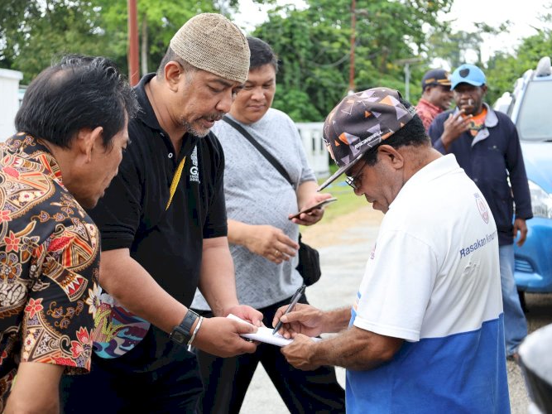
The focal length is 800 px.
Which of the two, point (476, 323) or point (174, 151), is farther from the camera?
point (174, 151)

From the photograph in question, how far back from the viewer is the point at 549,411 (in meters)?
1.22

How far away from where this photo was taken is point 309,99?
34.7 meters

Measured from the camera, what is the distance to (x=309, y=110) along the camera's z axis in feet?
110

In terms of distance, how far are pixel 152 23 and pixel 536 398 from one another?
1267 inches

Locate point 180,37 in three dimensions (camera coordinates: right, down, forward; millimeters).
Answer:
(-367, -647, 3063)

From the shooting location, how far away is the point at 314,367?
2714mm

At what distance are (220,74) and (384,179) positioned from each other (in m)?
0.85

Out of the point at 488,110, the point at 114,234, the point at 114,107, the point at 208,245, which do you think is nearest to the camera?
the point at 114,107

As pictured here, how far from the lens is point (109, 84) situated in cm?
226

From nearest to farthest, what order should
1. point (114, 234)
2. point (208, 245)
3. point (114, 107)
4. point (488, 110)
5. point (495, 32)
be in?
point (114, 107)
point (114, 234)
point (208, 245)
point (488, 110)
point (495, 32)

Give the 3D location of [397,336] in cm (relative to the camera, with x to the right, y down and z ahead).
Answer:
(35, 37, 228)

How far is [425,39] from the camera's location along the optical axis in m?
39.7

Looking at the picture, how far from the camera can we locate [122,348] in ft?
10.5

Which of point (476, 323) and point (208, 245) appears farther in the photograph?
point (208, 245)

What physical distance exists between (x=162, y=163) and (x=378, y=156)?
0.97 meters

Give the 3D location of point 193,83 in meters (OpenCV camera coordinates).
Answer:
(-0.32, -0.47, 3.06)

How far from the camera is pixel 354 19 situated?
34.2 meters

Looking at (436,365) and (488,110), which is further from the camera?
(488,110)

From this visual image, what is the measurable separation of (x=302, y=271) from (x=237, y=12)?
32.3 m

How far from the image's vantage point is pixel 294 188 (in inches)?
167

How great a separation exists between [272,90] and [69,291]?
7.46 feet

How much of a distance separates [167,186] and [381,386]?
1.20 metres
